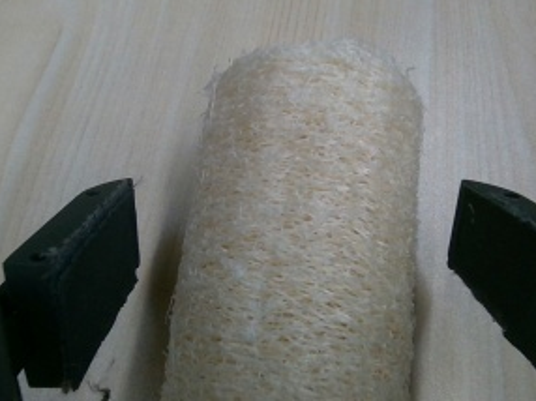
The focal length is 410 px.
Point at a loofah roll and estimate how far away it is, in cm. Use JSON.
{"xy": [293, 317], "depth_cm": 6.3}
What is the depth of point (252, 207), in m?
0.07
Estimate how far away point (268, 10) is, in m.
0.14
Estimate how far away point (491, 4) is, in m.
0.14
